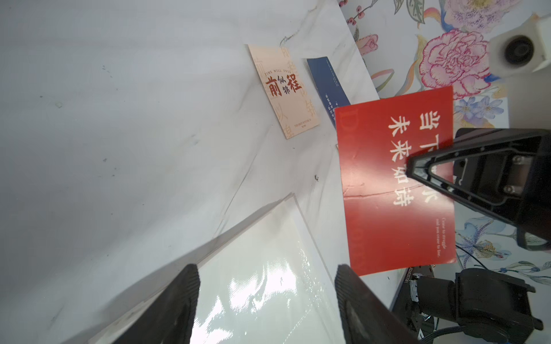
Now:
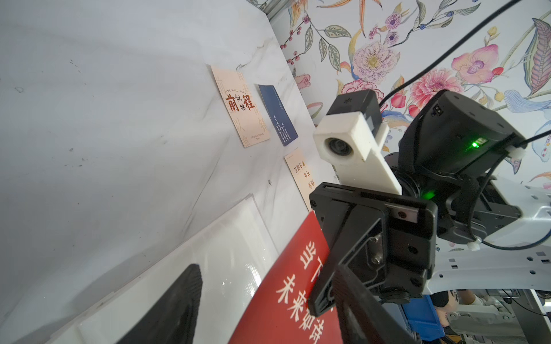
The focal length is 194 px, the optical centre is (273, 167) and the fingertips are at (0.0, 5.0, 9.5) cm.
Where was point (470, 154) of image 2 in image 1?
out of view
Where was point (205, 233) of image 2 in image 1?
[238, 239]
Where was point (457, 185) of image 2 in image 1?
out of view
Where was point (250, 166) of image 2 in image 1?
[293, 160]
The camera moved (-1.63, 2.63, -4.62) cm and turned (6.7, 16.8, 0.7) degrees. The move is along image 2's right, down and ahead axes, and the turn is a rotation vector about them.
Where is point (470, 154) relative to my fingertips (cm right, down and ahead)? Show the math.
Match in image 1: out of view, so can't triangulate
Estimated depth ≈ 15.2 cm
Right of the camera ≈ 15.6 cm
Down from the camera ≈ -1.0 cm
From the fingertips = (right, down, depth) − fingertips = (15.6, -1.0, 15.2) − (0.0, 5.0, 9.5) = (15.6, -6.0, 5.7) cm
Is that point where the fingertips would close? no
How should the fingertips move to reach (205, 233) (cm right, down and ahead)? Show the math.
Match in image 1: (238, 239)
Lens distortion: small
Without the rotation = (238, 239) rotated by (-6.7, -16.8, -0.7) degrees = (171, 277)
Parallax in y = 277 − 233 = 44 px
Pixels from centre = 277 − 167 = 110 px
Depth = (focal length × move down − pixels from centre × move ahead) / parallax = (194 × 2.63 − 110 × (-4.62)) / 44 = (510.22 − (-508.2)) / 44 = 1018.42 / 44 = 23.1 cm
Right of the camera ≈ -8.1 cm
Down from the camera ≈ 7.4 cm
From the fingertips = (right, down, depth) − fingertips = (-8.1, 7.4, 23.1) − (0.0, 5.0, 9.5) = (-8.1, 2.4, 13.6) cm
Is that point where the fingertips would close? no
